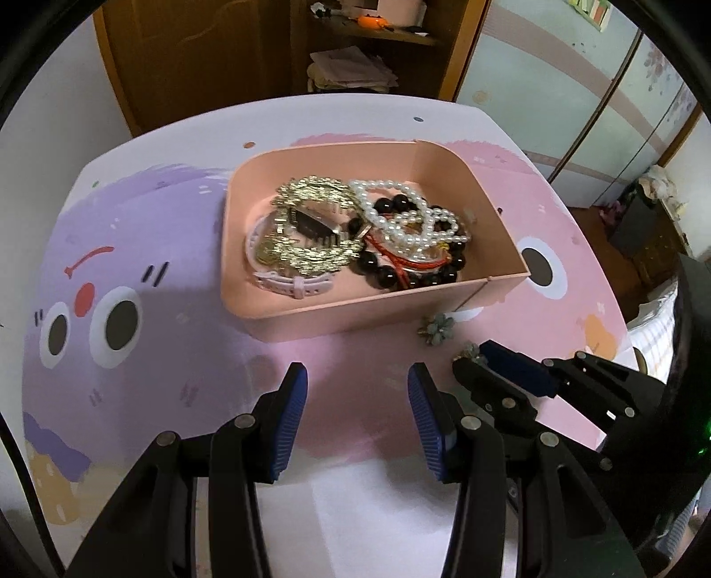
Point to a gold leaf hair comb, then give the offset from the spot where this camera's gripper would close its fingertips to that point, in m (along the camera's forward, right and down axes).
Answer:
(315, 255), offset (0.033, -0.023, -0.063)

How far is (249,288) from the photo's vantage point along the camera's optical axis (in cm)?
17.0

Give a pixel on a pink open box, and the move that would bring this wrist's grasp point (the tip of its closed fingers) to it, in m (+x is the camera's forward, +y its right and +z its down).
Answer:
(373,306), offset (0.010, 0.010, -0.032)

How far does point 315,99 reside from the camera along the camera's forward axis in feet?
0.95

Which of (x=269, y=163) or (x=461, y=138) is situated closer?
(x=269, y=163)

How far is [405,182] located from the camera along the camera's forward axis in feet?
0.75

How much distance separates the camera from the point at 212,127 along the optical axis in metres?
0.25

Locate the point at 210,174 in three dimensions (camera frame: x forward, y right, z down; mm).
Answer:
(220, -140, -124)

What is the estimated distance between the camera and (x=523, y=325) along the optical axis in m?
0.19

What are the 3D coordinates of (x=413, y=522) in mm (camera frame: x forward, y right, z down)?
(123, 36, 133)

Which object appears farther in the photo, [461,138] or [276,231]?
[461,138]

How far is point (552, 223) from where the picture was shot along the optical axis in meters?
0.24

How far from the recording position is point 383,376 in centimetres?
16.2

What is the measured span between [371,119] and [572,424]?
38.0 cm

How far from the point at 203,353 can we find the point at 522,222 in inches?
12.07

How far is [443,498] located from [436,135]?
36.2 centimetres

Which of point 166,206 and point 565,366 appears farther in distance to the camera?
point 166,206

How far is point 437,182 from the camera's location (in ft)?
0.71

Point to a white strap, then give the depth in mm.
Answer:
(293,282), 160 mm

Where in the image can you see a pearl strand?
(413, 213)

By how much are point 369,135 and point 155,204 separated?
236 mm
